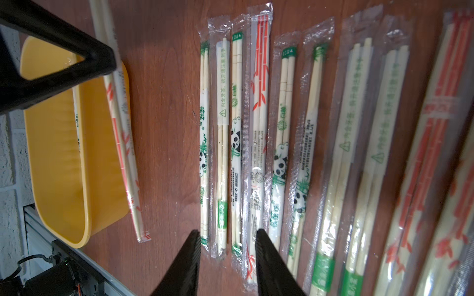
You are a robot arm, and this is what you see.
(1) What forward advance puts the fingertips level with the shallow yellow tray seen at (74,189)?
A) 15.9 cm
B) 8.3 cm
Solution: A) 15.9 cm
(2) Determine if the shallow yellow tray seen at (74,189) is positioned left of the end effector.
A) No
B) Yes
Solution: B) Yes
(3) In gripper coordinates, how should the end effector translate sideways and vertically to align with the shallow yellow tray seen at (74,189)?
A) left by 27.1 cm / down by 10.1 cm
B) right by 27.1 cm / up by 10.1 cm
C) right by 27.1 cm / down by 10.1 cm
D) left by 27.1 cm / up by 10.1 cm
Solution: A) left by 27.1 cm / down by 10.1 cm
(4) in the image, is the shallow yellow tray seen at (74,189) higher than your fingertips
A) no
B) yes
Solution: B) yes
